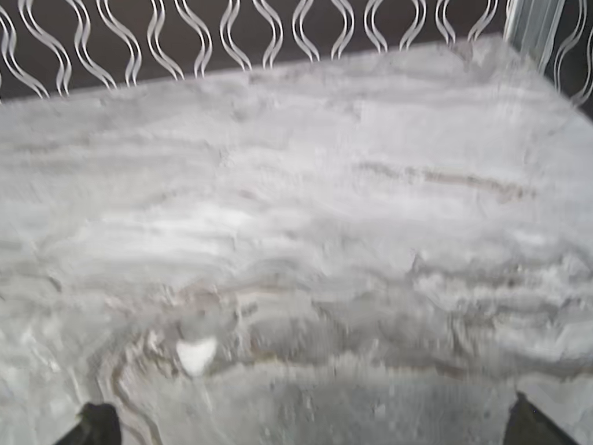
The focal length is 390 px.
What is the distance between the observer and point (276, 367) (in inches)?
7.81

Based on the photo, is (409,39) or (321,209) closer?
(321,209)

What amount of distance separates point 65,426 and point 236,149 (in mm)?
203

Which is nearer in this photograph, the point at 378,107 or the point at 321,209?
the point at 321,209

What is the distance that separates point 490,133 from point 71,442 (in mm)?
307

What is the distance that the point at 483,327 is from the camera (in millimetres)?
196

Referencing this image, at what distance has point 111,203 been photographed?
0.297 m

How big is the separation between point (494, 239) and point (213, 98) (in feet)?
0.922

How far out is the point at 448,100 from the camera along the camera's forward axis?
1.083ft

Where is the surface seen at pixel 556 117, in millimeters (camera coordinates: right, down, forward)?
(208, -79, 296)

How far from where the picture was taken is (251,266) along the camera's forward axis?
241mm

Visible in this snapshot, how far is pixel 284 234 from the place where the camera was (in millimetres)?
255

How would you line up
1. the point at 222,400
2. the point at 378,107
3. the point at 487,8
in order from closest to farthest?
the point at 222,400
the point at 378,107
the point at 487,8

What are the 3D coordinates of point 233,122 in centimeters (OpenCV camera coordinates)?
(-5.6, -8.4, 34.8)

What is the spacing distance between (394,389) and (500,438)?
0.046 metres

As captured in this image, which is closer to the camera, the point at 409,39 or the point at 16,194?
the point at 16,194

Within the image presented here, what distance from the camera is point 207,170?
12.18 inches

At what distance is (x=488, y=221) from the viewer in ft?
0.783

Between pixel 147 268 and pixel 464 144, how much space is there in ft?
0.786

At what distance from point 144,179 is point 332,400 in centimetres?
21.5

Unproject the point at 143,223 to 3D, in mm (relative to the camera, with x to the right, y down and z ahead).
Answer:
(-106, 0, 279)

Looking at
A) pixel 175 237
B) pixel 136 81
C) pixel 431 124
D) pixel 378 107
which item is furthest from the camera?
pixel 136 81

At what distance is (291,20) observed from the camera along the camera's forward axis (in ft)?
1.387
